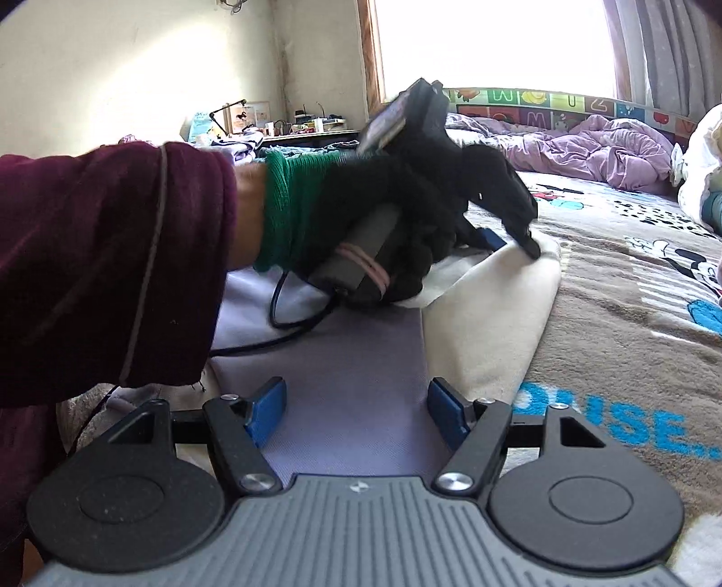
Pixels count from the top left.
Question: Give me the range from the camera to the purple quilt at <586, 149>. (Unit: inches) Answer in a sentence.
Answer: The picture puts the purple quilt at <586, 149> at a depth of 41.5 inches.

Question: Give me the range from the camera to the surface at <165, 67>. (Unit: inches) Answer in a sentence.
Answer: The picture puts the surface at <165, 67> at a depth of 53.9 inches.

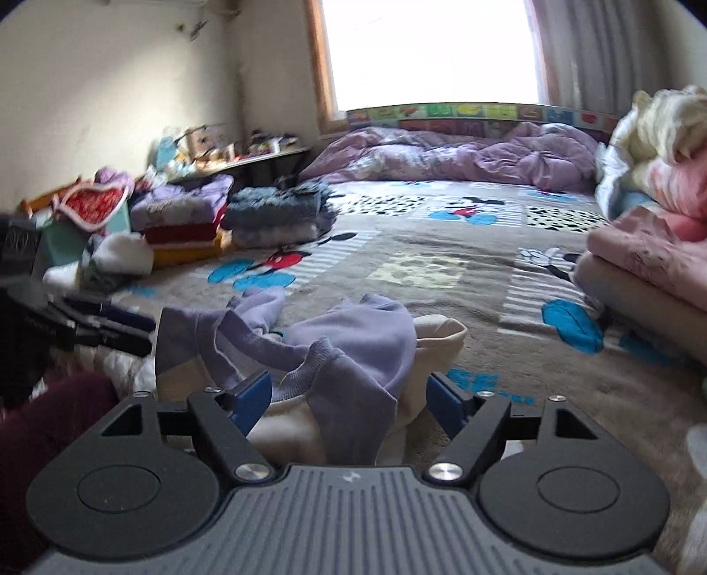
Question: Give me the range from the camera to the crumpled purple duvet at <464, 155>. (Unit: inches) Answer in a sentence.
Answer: The picture puts the crumpled purple duvet at <464, 155> at a depth of 54.2 inches.

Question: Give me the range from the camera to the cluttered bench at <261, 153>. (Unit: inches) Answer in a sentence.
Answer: The picture puts the cluttered bench at <261, 153> at a depth of 75.5 inches.

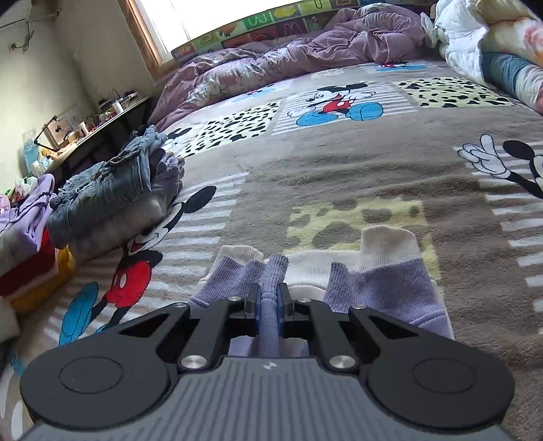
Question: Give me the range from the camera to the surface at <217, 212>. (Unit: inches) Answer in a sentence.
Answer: The picture puts the surface at <217, 212> at a depth of 12.9 inches.

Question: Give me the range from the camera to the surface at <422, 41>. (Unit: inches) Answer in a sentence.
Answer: The picture puts the surface at <422, 41> at a depth of 28.2 inches.

